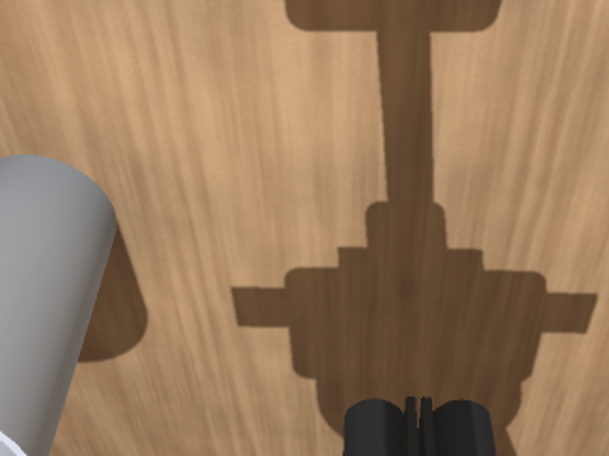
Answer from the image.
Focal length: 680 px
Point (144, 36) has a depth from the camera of twenty-three centimetres.
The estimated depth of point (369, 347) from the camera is thirty-three centimetres.
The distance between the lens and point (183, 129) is twenty-five centimetres.
